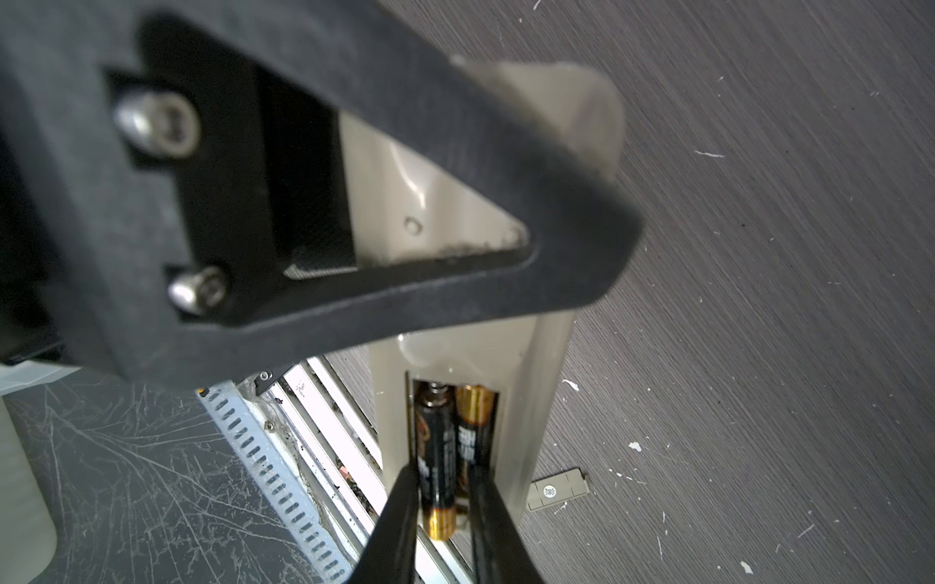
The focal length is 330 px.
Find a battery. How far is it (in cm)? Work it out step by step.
Pixel: (436, 451)
Endpoints: (417, 461), (456, 459)
Span in pixels = √((456 − 417)² + (461 − 459)²) = 39 px
True span ≈ 1.0 cm
Depth = focal length × true span / span in pixels = 330 × 1.0 / 39 = 8.5 cm
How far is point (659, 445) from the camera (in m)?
0.289
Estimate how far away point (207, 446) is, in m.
0.336
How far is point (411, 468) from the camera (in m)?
0.088
